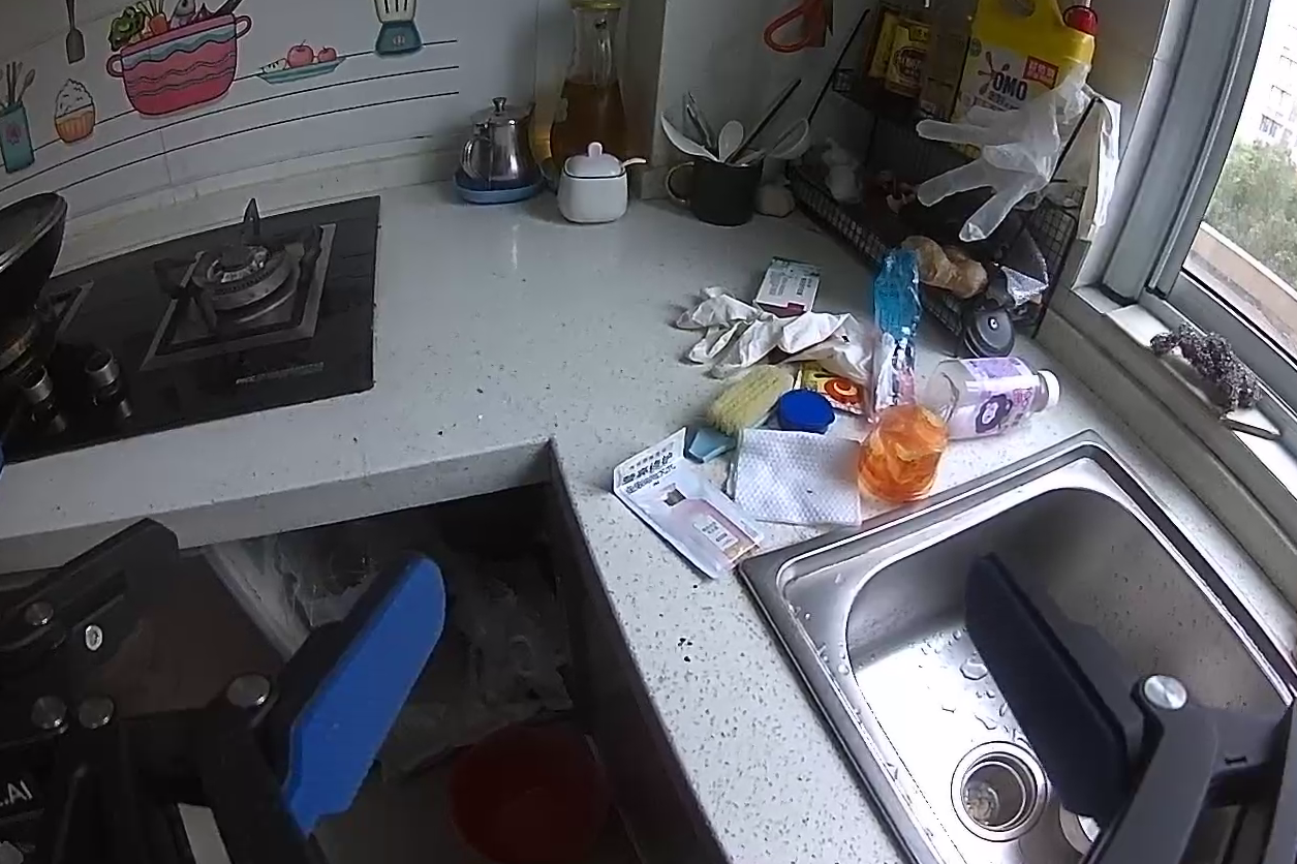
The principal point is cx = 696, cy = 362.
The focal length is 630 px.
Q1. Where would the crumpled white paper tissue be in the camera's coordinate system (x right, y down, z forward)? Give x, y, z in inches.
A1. (2.7, 3.0, 17.2)

